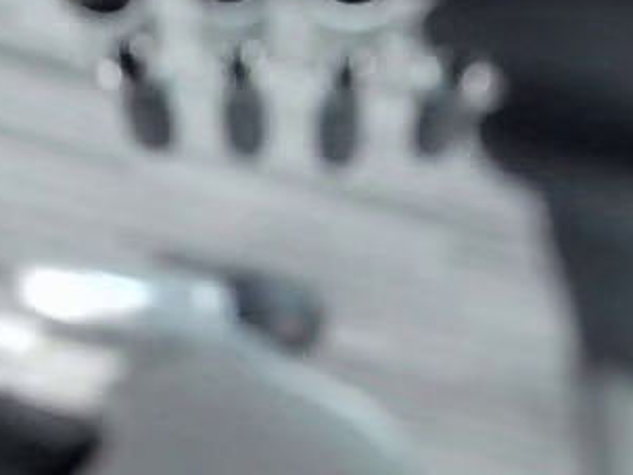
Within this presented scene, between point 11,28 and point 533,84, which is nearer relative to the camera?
point 533,84

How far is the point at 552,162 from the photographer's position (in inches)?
3.86

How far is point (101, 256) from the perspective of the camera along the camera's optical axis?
0.550m

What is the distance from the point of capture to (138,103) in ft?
0.584

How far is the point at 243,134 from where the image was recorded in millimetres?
201

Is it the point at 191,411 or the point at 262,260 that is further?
the point at 262,260

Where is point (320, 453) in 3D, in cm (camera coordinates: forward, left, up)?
(15.5, -0.1, -5.3)

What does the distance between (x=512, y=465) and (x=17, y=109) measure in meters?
0.544

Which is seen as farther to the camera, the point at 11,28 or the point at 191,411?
the point at 11,28

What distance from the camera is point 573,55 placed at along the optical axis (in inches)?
3.41

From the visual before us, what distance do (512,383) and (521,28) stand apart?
0.559 m

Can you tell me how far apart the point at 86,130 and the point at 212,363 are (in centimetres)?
40.1

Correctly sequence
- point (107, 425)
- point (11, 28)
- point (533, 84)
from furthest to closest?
point (11, 28), point (107, 425), point (533, 84)

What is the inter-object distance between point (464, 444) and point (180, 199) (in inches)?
13.92

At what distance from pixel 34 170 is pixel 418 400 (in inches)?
15.06

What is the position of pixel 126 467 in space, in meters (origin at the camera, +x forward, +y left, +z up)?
(0.129, 0.040, -0.047)

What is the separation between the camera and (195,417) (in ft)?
0.496

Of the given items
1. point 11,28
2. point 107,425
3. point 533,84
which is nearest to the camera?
point 533,84

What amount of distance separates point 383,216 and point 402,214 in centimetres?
1.5

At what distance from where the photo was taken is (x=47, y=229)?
543 millimetres

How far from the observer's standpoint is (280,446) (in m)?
0.150

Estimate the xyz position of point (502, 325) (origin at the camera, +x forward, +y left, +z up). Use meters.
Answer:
(0.576, -0.165, -0.078)

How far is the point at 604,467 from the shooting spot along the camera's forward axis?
0.521 ft
